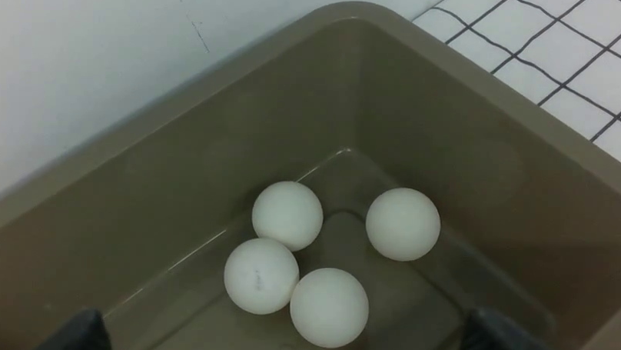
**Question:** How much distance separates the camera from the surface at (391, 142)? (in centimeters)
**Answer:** Looks like 42.0 centimeters.

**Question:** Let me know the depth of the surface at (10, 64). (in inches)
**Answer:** I'd estimate 12.3 inches.

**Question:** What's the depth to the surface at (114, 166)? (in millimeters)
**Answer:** The depth is 336 millimeters.

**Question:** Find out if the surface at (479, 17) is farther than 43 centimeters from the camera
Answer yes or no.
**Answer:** yes

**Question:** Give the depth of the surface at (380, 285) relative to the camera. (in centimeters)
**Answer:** That's 39.0 centimeters.

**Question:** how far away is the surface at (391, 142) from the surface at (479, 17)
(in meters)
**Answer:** The distance is about 0.208 meters.

